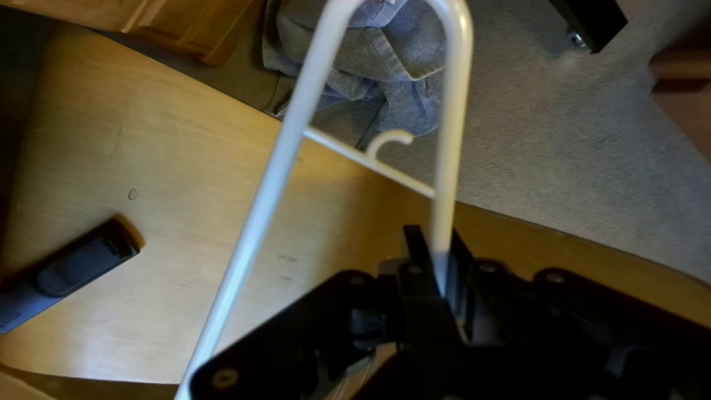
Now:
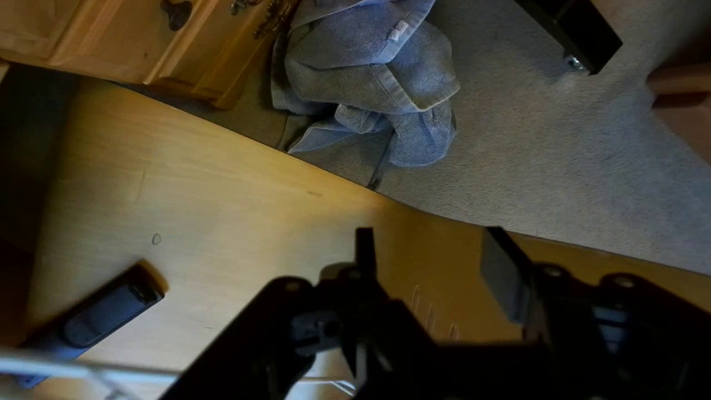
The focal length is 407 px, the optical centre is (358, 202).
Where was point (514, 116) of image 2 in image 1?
[510, 92]
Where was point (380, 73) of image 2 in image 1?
[375, 37]
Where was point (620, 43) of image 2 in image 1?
[625, 22]
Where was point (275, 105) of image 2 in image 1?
[266, 65]
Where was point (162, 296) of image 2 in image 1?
[137, 252]
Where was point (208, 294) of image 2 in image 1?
[184, 253]
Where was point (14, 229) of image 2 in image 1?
out of view
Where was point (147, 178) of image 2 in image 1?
[124, 131]
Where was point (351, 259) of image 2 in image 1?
[328, 227]
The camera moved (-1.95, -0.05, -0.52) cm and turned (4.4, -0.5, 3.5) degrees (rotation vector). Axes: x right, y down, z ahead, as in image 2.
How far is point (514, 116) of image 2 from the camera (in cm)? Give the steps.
Match in image 1: (510, 92)
Lens distortion: small
Without the rotation = (510, 92) rotated by (-4.4, 0.5, -3.5) degrees = (505, 116)
Disparity in x = 505 - 514 = -9 px, too small to triangulate
Depth by eye ≈ 89.2 cm
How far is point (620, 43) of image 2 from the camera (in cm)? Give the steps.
Match in image 1: (625, 22)
Lens distortion: small
Without the rotation = (625, 22) rotated by (-4.4, 0.5, -3.5) degrees = (611, 42)
Disparity in x = 611 - 620 = -9 px, too small to triangulate
Depth by eye ≈ 76.0 cm
